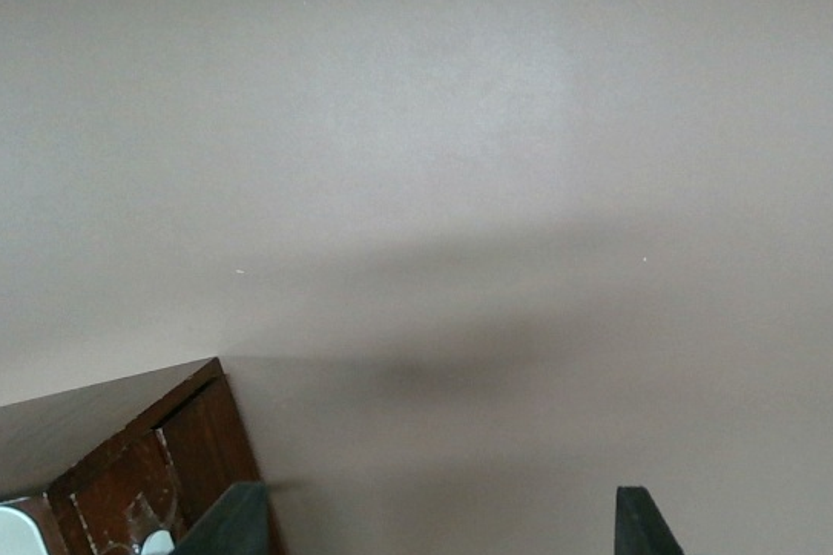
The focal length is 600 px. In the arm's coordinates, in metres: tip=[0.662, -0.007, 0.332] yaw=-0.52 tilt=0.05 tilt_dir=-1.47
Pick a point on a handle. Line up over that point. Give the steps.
Handle: pixel (16, 551)
Where the gripper would land: (451, 256)
Offset right in the image ≈ -0.205 m
Offset up in the image ≈ -0.099 m
Image right, in the arm's axes = (cos(yaw), sin(yaw)) = (cos(-0.52), sin(-0.52)) = (0.868, -0.497)
Image up, in the arm's axes = (-sin(yaw), cos(yaw)) = (0.497, 0.868)
Move = offset right * image right + offset up * image up = -0.205 * (0.868, -0.497) + (-0.099) * (0.497, 0.868) = (-0.227, 0.016) m
Target = tip + move = (0.662, -0.007) + (-0.227, 0.016) = (0.435, 0.009) m
Distance to move = sqrt((-0.227)^2 + 0.016^2) = 0.228 m
Lined up before the move (within 0.02 m)? 0.228 >= 0.02, so no
